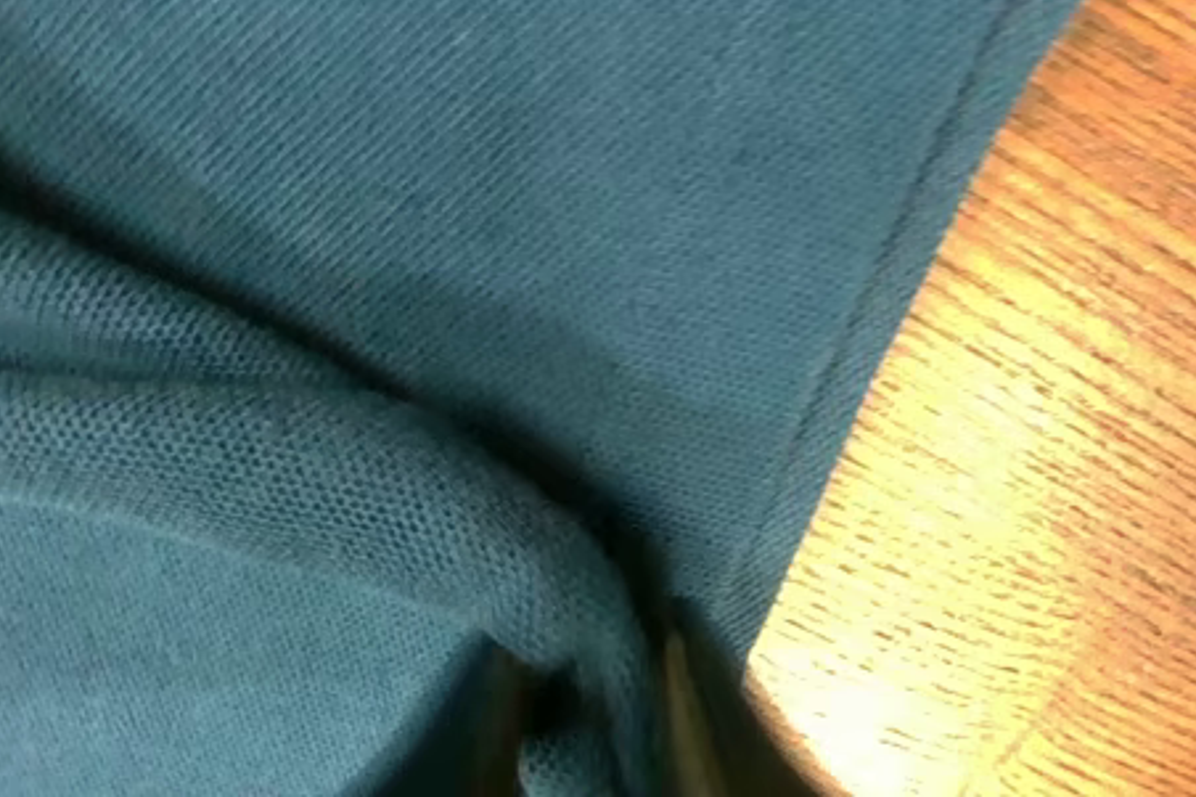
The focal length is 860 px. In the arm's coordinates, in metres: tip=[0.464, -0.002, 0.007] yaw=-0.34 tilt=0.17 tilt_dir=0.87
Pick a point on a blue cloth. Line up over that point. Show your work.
Blue cloth: at (369, 178)
Going straight down, the gripper lands at: (609, 633)
Error right in the picture ~ -0.026 m
Error up in the picture ~ 0.048 m
Picture right, in the arm's axes = (cos(yaw), sin(yaw)) = (cos(-0.34), sin(-0.34)) = (0.943, -0.333)
Picture up, in the arm's axes = (-sin(yaw), cos(yaw)) = (0.333, 0.943)
Move = error right * picture right + error up * picture up = -0.026 * (0.943, -0.333) + 0.048 * (0.333, 0.943) = (-0.009, 0.054) m
New position = tip + move = (0.464, -0.002) + (-0.009, 0.054) = (0.455, 0.052) m
Distance to move = sqrt((-0.009)**2 + 0.054**2) = 0.055 m
Lined up already (within 0.02 m)? 0.055 >= 0.02, so no
